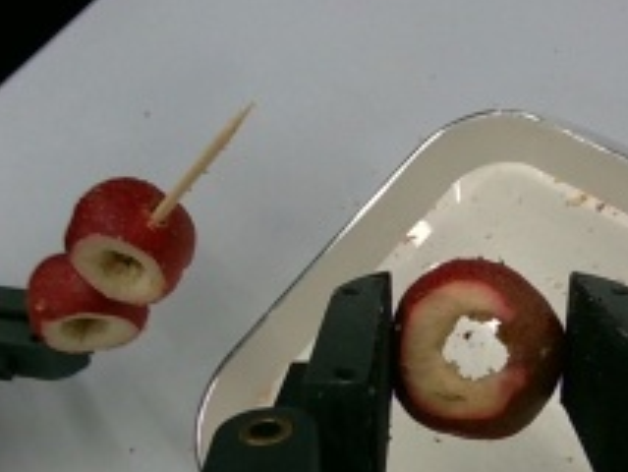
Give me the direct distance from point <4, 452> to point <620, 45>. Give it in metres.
0.284
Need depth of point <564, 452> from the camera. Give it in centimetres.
15.5
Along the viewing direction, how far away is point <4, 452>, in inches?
10.8
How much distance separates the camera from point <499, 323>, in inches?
3.1
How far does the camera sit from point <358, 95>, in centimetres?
27.9
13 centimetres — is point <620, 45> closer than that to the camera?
No
